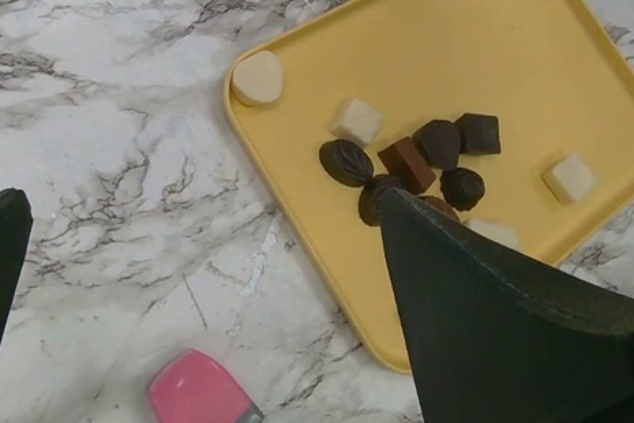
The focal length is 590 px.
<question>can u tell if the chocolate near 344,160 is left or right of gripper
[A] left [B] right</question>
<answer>[B]</answer>
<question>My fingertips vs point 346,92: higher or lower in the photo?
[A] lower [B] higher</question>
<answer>[A]</answer>
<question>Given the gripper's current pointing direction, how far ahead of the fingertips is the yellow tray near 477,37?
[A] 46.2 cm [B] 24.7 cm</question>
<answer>[B]</answer>
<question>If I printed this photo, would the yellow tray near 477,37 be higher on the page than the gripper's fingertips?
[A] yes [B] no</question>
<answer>[A]</answer>
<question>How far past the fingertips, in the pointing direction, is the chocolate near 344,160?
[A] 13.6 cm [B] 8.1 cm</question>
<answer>[A]</answer>
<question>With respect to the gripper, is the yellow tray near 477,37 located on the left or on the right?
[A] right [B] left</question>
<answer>[A]</answer>
